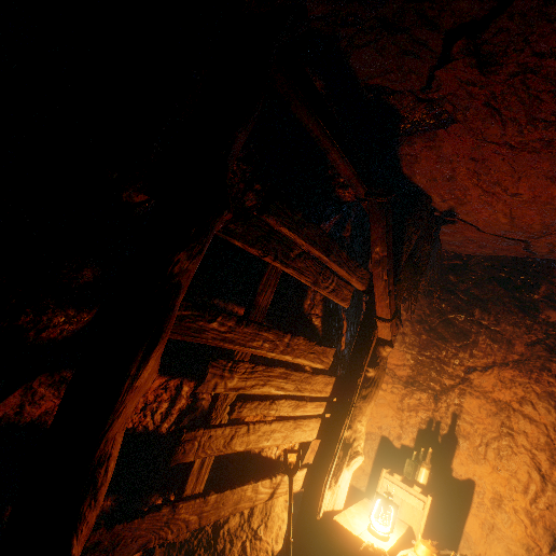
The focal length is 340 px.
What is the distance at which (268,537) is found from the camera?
3.50 metres

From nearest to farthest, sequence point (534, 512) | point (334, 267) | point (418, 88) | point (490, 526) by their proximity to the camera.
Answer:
point (418, 88), point (334, 267), point (534, 512), point (490, 526)

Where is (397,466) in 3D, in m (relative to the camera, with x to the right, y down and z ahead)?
(1.73, 2.71, 5.11)

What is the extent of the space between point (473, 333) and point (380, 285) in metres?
2.69

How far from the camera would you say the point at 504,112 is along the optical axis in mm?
2507

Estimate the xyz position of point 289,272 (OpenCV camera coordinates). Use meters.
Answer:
(0.10, -0.06, 2.89)

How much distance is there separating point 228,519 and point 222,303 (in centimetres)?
202

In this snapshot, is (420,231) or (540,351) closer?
(420,231)

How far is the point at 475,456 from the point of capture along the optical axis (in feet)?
16.2

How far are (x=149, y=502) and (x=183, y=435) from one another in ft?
3.69

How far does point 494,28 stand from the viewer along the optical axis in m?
1.99

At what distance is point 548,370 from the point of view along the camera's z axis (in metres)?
4.56

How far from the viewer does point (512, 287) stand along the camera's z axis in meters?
5.21

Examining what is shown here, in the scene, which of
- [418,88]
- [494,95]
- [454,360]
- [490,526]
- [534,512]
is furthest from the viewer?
[454,360]

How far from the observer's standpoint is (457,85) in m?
2.48

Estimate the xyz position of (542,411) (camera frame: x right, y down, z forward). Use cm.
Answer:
(339, 169, 446)

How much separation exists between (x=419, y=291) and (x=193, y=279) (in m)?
3.31

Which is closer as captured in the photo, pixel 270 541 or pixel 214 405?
pixel 214 405

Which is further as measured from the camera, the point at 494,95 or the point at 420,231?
the point at 420,231

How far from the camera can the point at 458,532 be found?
4.81 meters

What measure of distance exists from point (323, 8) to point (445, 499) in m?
6.05

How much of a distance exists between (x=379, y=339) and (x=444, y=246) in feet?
7.87

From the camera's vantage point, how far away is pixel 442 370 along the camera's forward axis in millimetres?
5487
